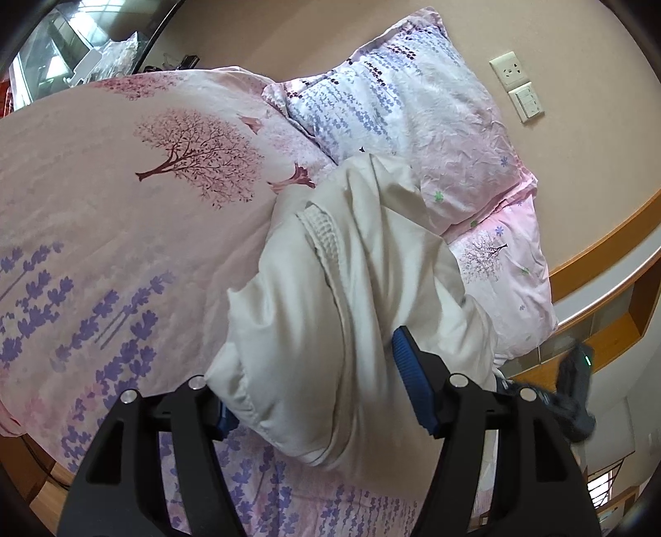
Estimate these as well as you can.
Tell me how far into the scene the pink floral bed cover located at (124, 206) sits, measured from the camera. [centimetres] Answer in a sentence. The camera sees the pink floral bed cover located at (124, 206) at a depth of 11.0 cm.
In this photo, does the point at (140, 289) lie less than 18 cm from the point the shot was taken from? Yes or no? yes
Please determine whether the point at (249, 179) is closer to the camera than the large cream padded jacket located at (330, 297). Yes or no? no
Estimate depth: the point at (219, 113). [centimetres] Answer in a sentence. Looking through the camera, the point at (219, 113) is about 22.2 cm away.
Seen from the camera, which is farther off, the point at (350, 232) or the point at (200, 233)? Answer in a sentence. Of the two, the point at (350, 232) and the point at (200, 233), the farther is the point at (200, 233).
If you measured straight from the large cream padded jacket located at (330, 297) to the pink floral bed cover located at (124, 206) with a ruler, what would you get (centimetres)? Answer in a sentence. From the large cream padded jacket located at (330, 297) to the pink floral bed cover located at (124, 206) it is 12.9 cm.
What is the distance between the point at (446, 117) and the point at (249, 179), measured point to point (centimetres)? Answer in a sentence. The point at (446, 117) and the point at (249, 179) sit about 38.6 cm from each other.
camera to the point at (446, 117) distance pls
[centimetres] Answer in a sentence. Along the camera's viewing axis, the point at (446, 117) is 37.3 cm out.
